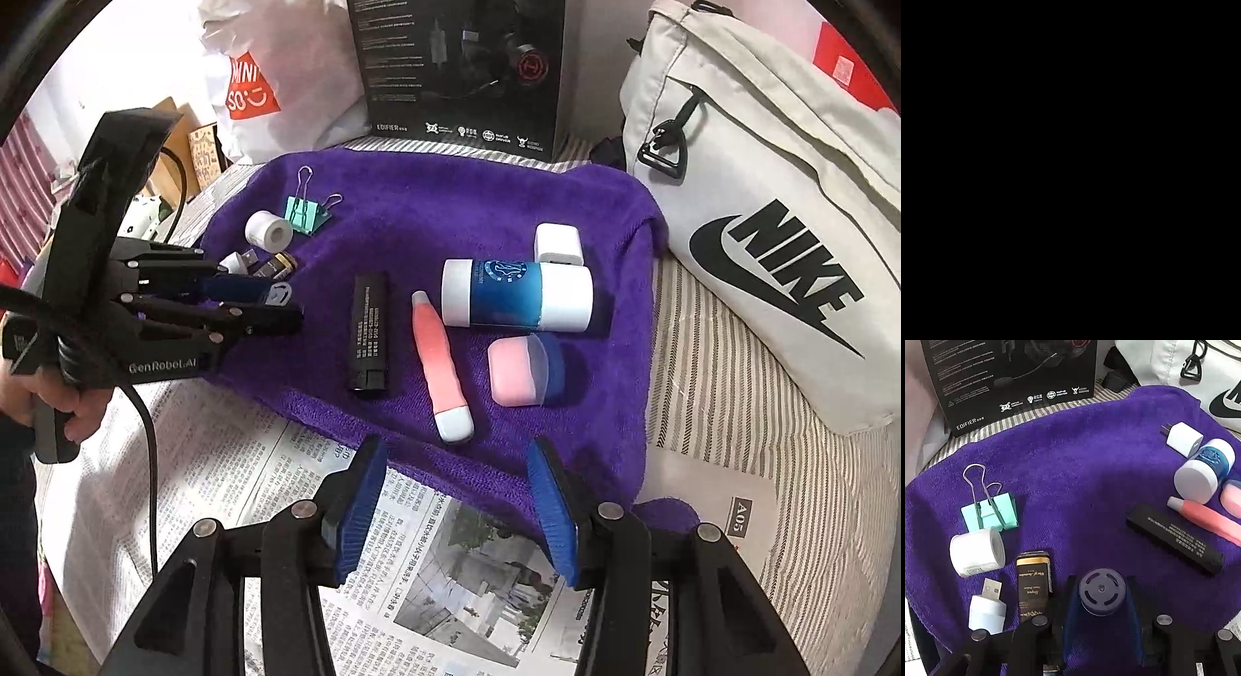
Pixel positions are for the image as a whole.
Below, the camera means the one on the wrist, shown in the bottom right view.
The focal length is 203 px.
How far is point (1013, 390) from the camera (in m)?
0.191
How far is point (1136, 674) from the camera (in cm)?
9.7
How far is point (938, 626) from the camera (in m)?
0.085
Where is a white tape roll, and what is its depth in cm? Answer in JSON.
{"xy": [977, 552], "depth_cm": 10.6}
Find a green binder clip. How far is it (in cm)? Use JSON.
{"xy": [990, 514], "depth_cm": 13.1}
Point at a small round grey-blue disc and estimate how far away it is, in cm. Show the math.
Location: (1101, 594)
Opposite edges: (1080, 599), (1125, 584)
Size in pixels = √((1125 − 1080)² + (599 − 584)²) = 47 px
Actual size ≈ 2.7 cm
Distance from the camera = focal length × actual size / size in pixels = 203 × 2.7 / 47 = 11.7 cm
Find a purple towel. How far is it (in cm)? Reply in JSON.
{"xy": [1078, 472], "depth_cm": 17.1}
